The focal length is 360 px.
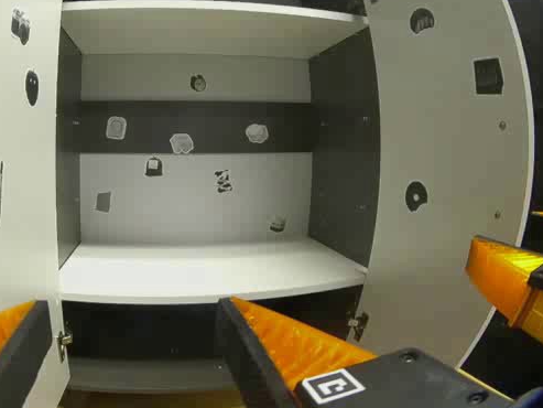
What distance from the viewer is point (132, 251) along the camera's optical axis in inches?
24.05

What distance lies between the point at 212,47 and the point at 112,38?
0.639 ft

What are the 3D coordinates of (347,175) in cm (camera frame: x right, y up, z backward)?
(14.0, 5.1, -63.4)

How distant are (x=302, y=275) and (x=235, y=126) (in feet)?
1.180

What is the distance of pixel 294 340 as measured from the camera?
0.125 metres

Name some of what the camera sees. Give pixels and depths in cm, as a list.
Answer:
- shoe cabinet (201, 158): 68.8 cm

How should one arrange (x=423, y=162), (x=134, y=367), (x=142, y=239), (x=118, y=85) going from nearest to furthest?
1. (x=423, y=162)
2. (x=134, y=367)
3. (x=118, y=85)
4. (x=142, y=239)

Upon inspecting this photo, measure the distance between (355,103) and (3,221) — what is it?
55.3 centimetres

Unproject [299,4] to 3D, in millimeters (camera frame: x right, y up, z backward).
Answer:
(102, 492, -690)

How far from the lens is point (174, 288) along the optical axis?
1.569 feet

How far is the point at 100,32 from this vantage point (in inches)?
17.93

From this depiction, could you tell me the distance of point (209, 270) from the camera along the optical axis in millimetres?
560

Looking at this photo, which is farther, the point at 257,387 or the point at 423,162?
the point at 423,162

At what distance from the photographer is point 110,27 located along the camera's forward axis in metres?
0.441

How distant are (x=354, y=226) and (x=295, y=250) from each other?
129 millimetres

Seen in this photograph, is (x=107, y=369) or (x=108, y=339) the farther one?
(x=108, y=339)

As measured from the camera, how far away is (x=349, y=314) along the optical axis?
0.591m

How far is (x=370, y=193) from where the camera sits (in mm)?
567
